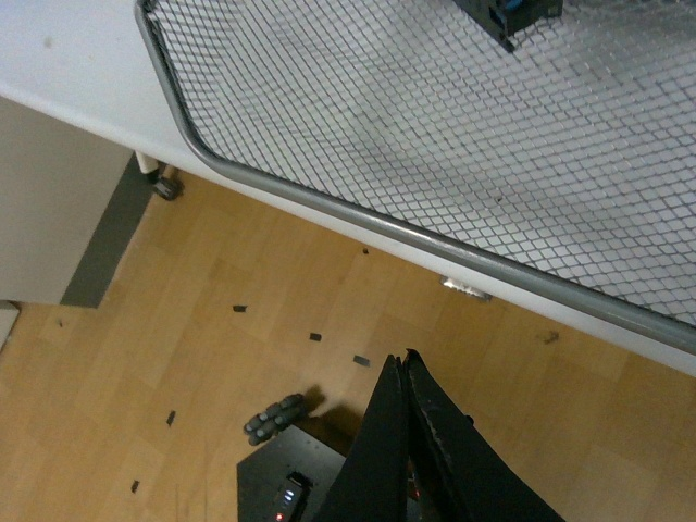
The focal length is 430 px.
pixel <261, 239> distance to camera (mm)	1135
depth at pixel <373, 166> (mm)	242
pixel <241, 400> distance to camera (mm)	1080
closer one (pixel <154, 219>, pixel <136, 132>)	pixel <136, 132>
camera depth of pixel <629, 224> (mm)	194
pixel <440, 407> depth (from camera) (mm)	80
